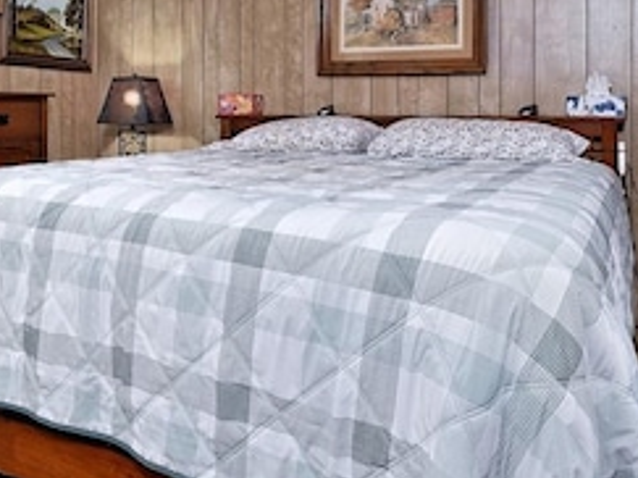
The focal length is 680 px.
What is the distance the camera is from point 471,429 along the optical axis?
1201 millimetres

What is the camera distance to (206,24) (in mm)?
4032

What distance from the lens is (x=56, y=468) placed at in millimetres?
1752

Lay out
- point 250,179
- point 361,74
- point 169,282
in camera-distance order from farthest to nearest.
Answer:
1. point 361,74
2. point 250,179
3. point 169,282

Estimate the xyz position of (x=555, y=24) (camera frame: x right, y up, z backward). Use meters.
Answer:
(1.13, 1.05, -3.27)

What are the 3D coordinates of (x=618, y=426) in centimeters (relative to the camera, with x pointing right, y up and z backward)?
(47, -28, -122)

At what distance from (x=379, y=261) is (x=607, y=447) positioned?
0.46 meters

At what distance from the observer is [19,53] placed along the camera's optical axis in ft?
12.2

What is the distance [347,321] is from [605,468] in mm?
464

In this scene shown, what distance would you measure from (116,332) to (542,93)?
2528mm

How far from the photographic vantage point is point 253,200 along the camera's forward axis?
155 cm

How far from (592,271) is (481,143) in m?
1.70

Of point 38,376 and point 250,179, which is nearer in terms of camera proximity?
point 38,376

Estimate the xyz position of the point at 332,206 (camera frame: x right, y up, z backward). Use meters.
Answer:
(0.02, 0.08, -1.50)

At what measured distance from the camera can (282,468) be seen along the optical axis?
4.62 ft

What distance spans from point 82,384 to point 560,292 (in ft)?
3.53

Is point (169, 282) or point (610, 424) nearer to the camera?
point (610, 424)

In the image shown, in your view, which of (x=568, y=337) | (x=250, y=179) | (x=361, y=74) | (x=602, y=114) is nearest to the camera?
(x=568, y=337)

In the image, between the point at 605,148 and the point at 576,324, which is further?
the point at 605,148

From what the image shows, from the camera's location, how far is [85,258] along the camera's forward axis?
159 centimetres

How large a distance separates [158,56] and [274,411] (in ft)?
10.9

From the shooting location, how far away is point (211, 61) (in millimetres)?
4066

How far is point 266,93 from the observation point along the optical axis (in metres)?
3.94
